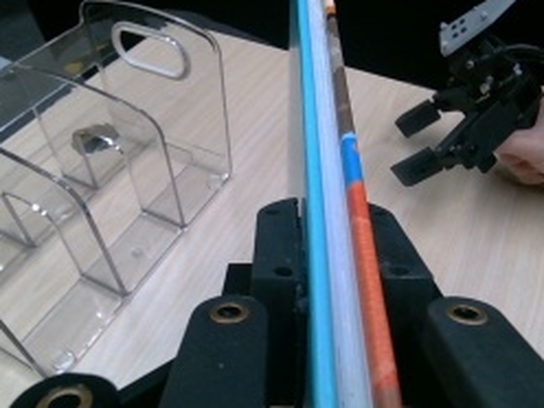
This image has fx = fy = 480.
**Question:** How much distance separates the camera from pixel <189, 246>?
[A] 19.7 cm
[B] 4.6 cm
[C] 9.5 cm
[D] 41.0 cm
**Answer:** D

**Question:** Between pixel <60, 259> and pixel <189, 246>, how far is it?
[A] 39.9 cm
[B] 20.9 cm
[C] 11.0 cm
**Answer:** C

**Question:** I want to know how far pixel <468, 143> is from the camera.
[A] 14.8 cm
[B] 9.2 cm
[C] 37.7 cm
[D] 23.6 cm
**Answer:** C

